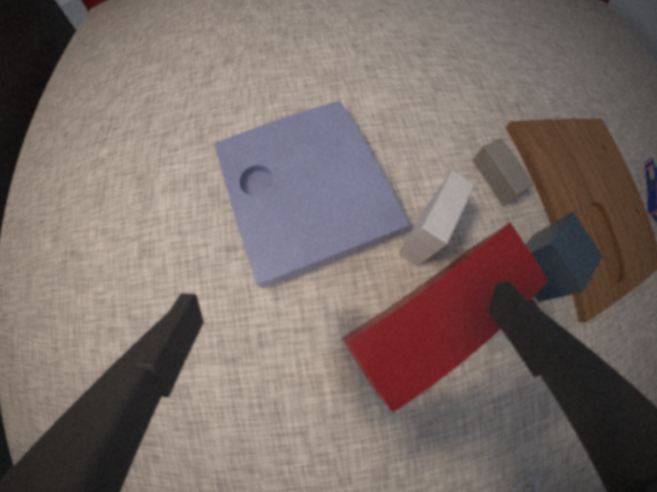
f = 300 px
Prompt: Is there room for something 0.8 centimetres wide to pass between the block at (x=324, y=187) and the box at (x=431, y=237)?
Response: No

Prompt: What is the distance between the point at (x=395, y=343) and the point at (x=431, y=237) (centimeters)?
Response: 6.8

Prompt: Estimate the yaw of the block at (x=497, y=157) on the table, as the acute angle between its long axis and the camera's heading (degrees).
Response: 28

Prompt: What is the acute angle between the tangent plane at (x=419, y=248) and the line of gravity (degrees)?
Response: 0

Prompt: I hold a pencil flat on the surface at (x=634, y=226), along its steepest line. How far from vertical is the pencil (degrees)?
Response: 90

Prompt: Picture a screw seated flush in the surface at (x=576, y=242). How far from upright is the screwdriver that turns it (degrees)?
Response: 0

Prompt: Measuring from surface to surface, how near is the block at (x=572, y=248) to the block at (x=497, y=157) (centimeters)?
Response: 3.7

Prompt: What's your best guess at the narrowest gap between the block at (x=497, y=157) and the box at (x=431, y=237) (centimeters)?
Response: 6.4

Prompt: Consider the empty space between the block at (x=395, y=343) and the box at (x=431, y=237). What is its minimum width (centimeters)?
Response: 1.4

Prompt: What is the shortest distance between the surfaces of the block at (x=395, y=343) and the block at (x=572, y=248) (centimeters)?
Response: 3.0

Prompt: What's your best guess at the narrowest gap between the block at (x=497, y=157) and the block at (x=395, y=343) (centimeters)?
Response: 5.9

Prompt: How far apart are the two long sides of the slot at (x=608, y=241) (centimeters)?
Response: 3.8

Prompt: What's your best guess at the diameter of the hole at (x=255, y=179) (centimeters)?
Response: 2.7

